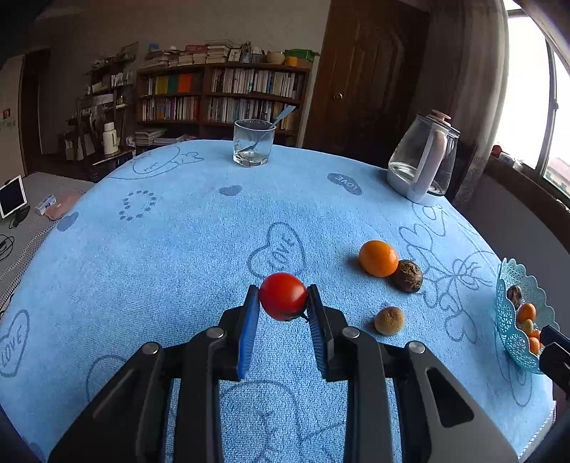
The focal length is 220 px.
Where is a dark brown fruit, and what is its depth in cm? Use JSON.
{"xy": [408, 277], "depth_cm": 19.7}
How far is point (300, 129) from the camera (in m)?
1.62
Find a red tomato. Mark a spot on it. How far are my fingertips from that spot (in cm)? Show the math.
Where the fingertips would meet: at (282, 292), depth ≈ 13.1 cm
Red tomato: at (281, 293), depth ≈ 10.9 cm
Ahead = object depth - fingertip depth = 10.9 - 13.1 = -2.2 cm
Right of the fingertips ≈ 0.0 cm
Down from the fingertips ≈ -0.5 cm
Total distance = sqrt(ahead^2 + right^2 + down^2) = sqrt((-2.2)^2 + 0.0^2 + (-0.5)^2) = 2.3 cm
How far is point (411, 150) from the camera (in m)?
0.40
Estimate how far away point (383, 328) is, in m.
0.16
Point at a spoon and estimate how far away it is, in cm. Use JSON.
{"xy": [288, 110], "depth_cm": 30.4}
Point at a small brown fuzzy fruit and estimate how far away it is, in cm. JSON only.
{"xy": [388, 322], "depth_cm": 15.4}
